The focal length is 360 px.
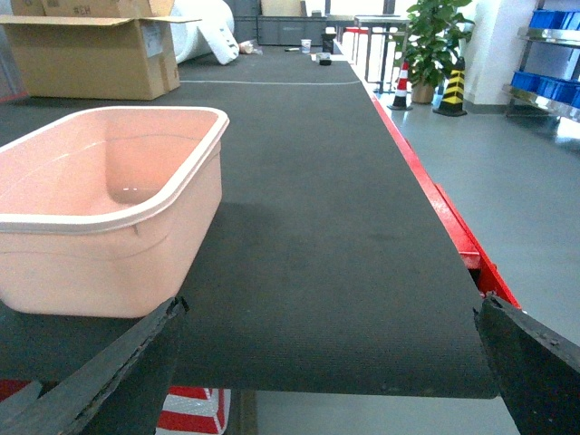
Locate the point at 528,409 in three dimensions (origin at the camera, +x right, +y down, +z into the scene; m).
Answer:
(0.054, 0.042, 0.084)

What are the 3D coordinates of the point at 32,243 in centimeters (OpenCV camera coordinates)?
(-22.7, 1.5, 31.0)

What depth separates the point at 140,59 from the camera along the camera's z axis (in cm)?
117.3

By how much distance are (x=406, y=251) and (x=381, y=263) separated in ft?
0.159

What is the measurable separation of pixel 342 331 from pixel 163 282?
193 mm

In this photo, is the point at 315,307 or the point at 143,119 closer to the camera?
the point at 315,307

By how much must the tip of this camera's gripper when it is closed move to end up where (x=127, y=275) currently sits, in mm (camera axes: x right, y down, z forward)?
(-167, 24, 237)

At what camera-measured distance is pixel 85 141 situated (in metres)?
0.535

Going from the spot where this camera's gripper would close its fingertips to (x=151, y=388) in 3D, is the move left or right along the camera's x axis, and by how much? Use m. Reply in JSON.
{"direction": "left", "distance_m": 0.043}

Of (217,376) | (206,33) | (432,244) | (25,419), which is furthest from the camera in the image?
(206,33)

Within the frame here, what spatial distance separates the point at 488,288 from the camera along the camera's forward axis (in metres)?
0.488

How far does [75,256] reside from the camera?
1.046 feet

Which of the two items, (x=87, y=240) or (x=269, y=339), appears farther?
(x=269, y=339)

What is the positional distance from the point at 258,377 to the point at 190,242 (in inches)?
6.70

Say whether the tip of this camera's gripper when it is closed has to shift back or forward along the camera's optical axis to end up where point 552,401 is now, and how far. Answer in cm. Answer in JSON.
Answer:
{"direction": "back", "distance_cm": 2.7}

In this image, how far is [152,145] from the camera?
567 mm

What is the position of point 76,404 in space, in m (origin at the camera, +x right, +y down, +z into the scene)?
(-0.040, 0.032, 0.065)

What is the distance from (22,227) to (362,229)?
0.414m

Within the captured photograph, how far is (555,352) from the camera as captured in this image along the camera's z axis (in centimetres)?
7.3

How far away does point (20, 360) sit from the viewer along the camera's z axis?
0.368m

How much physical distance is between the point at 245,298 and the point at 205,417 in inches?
26.34

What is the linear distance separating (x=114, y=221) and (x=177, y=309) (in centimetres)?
21.4

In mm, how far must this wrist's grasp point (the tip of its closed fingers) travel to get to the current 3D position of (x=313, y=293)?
334

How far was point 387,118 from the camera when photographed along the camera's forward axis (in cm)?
108.0

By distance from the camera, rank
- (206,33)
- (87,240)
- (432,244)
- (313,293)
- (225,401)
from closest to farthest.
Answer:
(87,240) < (313,293) < (432,244) < (225,401) < (206,33)

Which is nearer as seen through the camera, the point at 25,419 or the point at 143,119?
the point at 25,419

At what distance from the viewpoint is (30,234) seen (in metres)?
0.302
